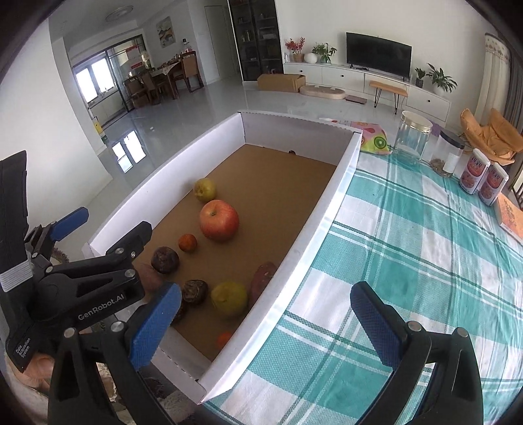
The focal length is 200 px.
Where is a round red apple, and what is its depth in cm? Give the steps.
Pixel: (218, 217)
Opposite edges: (201, 210), (236, 231)
Size in pixels = √((236 - 201)² + (231 - 210)²) = 41 px
True size ≈ 6.5 cm
Distance = focal length × true size / size in pixels = 200 × 6.5 / 41 = 31.7 cm
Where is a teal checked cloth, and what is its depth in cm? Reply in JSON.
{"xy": [433, 251], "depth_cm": 27.0}
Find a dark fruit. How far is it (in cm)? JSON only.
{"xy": [166, 262], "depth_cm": 29.5}
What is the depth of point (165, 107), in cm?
290.3
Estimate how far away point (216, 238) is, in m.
0.316
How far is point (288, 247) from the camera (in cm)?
31.2
